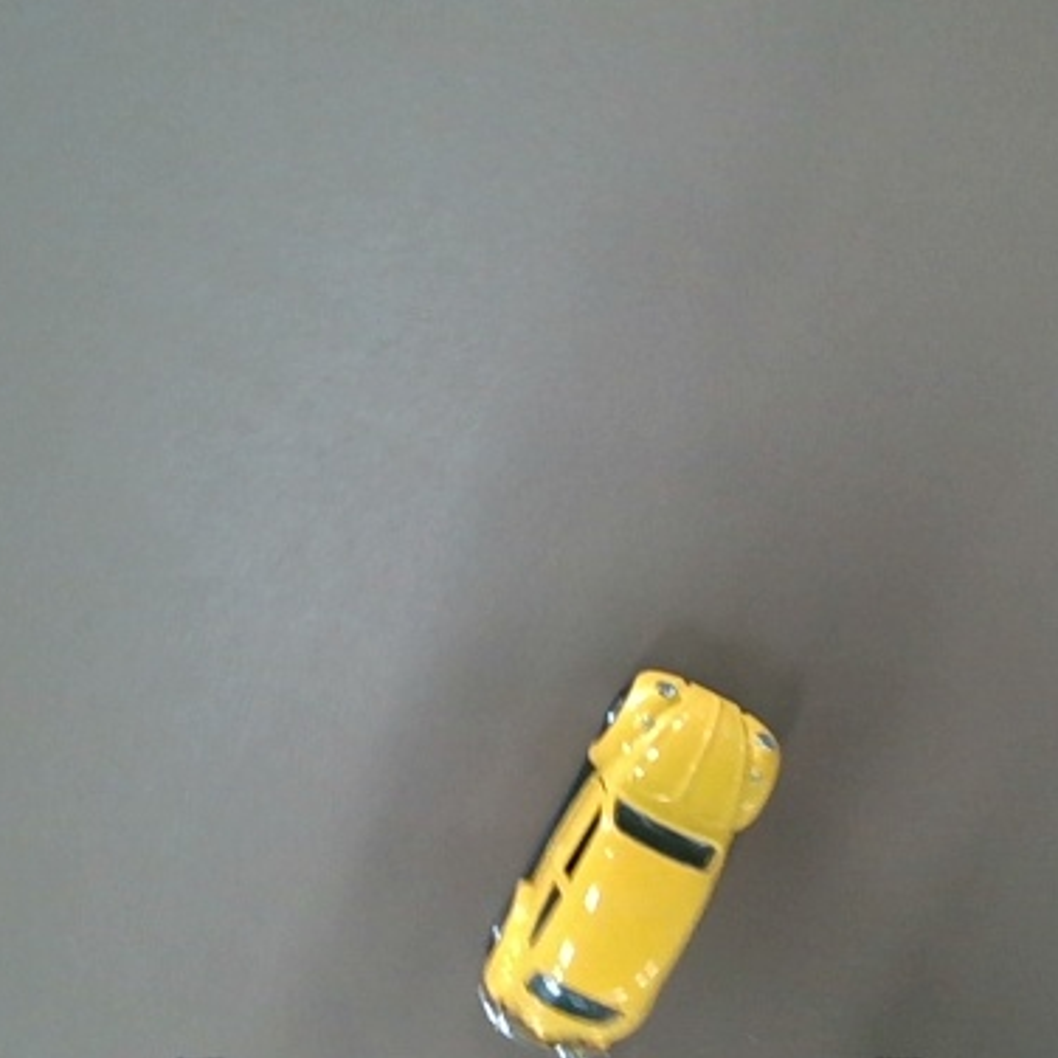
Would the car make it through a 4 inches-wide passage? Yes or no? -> yes
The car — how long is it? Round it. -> 4 inches
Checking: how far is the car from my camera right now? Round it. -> 11 inches
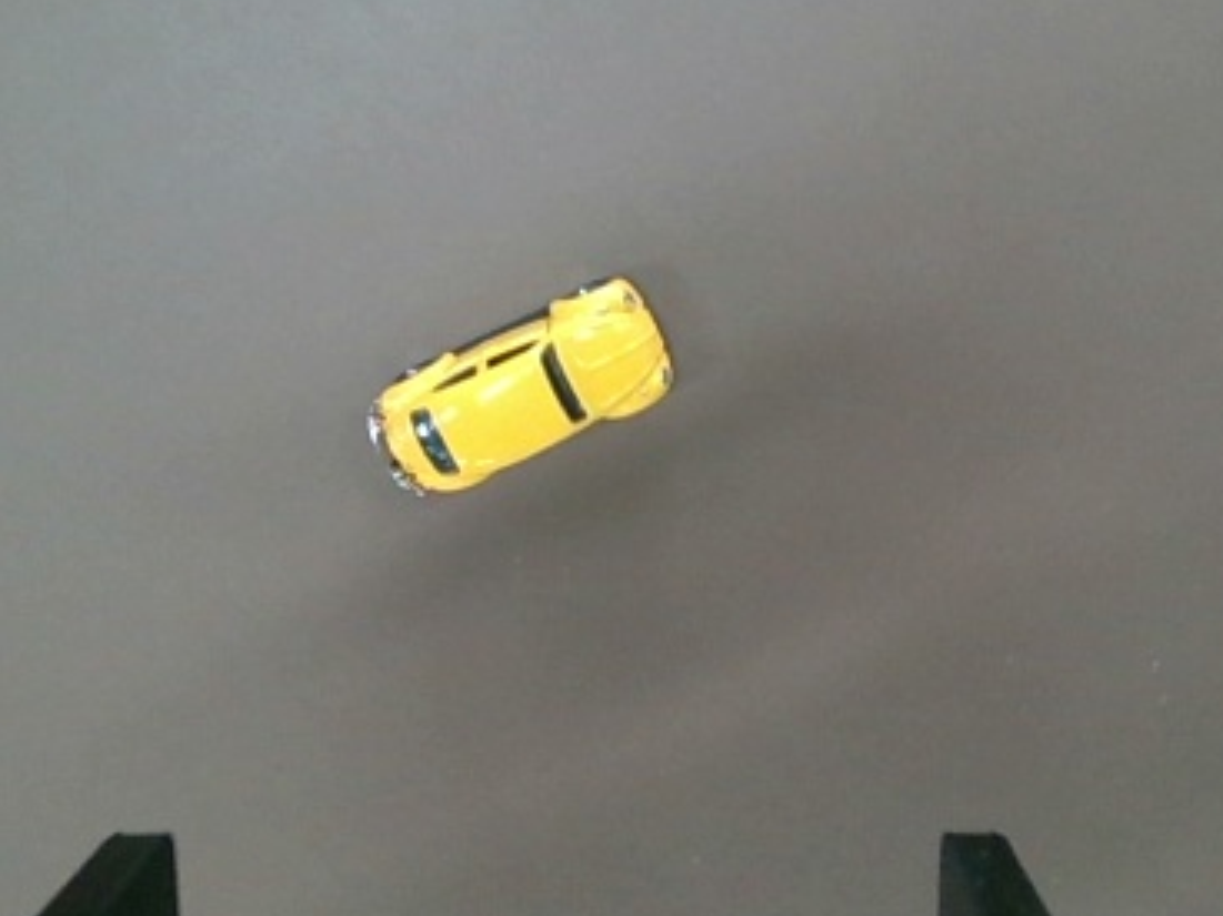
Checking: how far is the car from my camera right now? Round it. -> 17 inches
